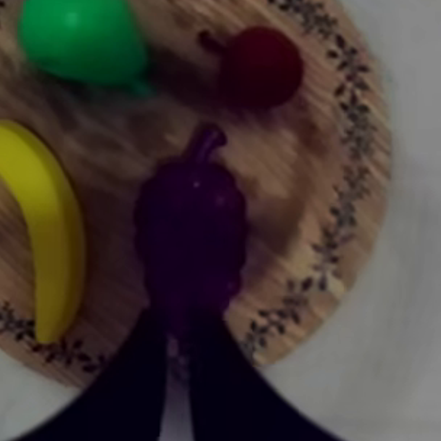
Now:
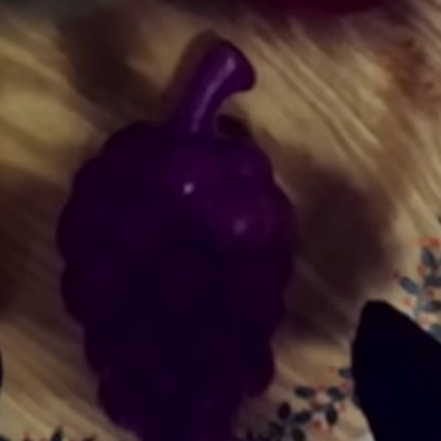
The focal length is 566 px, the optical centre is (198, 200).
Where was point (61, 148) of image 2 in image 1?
[129, 181]
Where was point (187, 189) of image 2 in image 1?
[195, 185]
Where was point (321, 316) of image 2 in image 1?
[270, 268]
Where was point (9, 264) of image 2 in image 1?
[97, 246]
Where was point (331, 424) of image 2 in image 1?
[281, 334]
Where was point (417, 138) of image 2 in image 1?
[314, 169]
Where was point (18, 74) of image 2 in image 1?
[106, 142]
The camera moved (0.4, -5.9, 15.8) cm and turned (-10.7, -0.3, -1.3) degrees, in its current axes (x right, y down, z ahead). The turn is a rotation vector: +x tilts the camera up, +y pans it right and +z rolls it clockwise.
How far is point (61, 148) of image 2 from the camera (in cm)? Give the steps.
Same point in image 1: (129, 181)
Lens distortion: small
Corrected for the turn = (129, 181) rotated by (10.7, 0.3, 1.3) degrees = (132, 72)
Parallax in y = 72 - 148 = -76 px
Pixels from centre = 72 - 200 = -128 px
Depth = (focal length · move down - pixels from centre · move ahead) / parallax = (566 · (-5.9) - (-128) · 15.8) / (-76) = (-3339.4 - (-2022.4)) / (-76) = -1317 / (-76) = 17.3 cm
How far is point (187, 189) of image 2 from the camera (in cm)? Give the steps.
Same point in image 1: (195, 185)
Lens distortion: small
Corrected for the turn = (195, 185) rotated by (10.7, 0.3, 1.3) degrees = (200, 77)
Parallax in y = 77 - 189 = -112 px
Pixels from centre = 77 - 200 = -123 px
Depth = (focal length · move down - pixels from centre · move ahead) / parallax = (566 · (-5.9) - (-123) · 15.8) / (-112) = (-3339.4 - (-1943.4)) / (-112) = -1396 / (-112) = 12.5 cm
